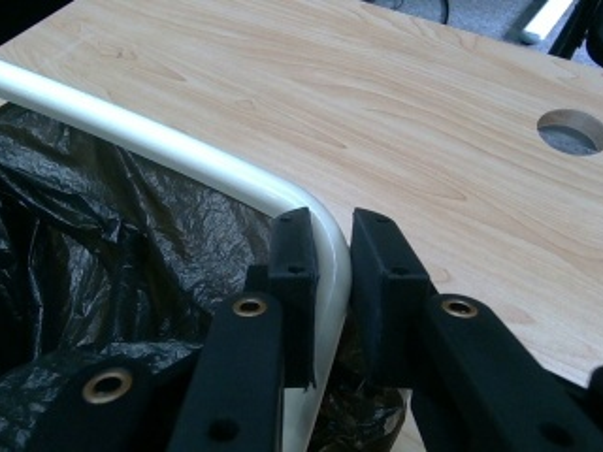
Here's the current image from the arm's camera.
the bag @ column 32, row 245 range from camera	15.9 cm
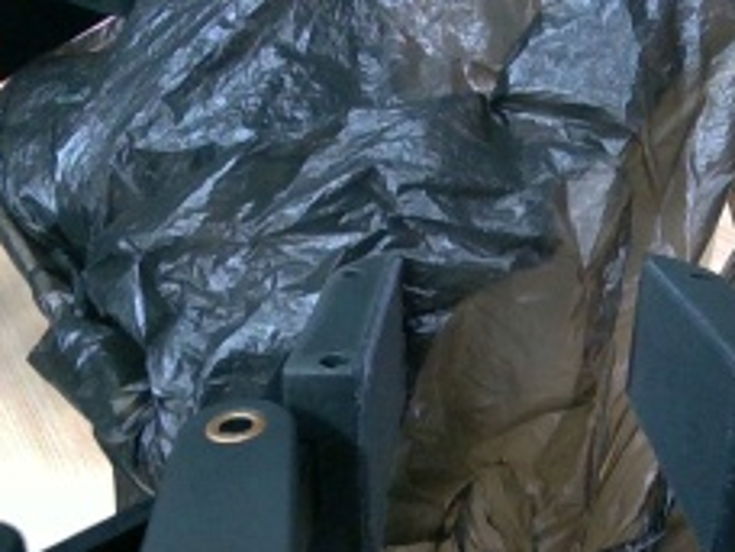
the bag @ column 414, row 137 range from camera	13.3 cm
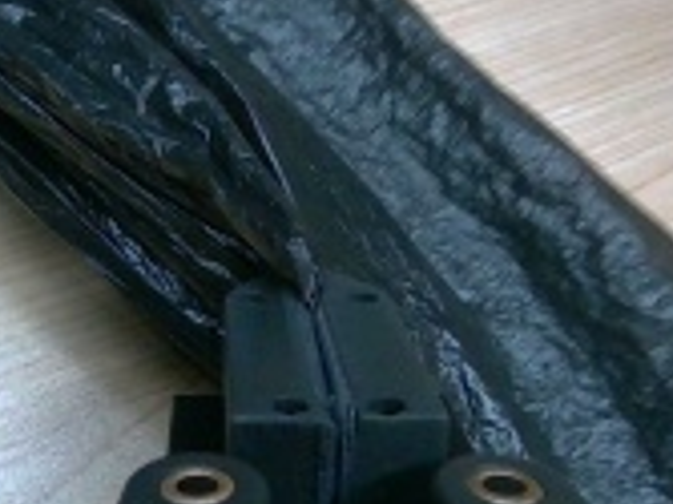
the black plastic bag @ column 171, row 139 range from camera	11.7 cm
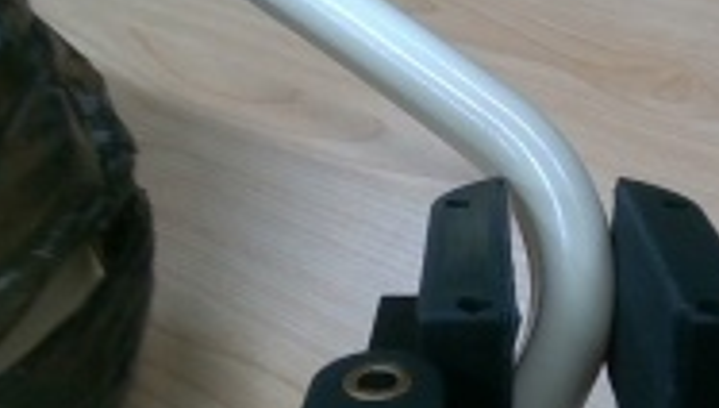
the spot at column 263, row 159 range from camera	31.8 cm
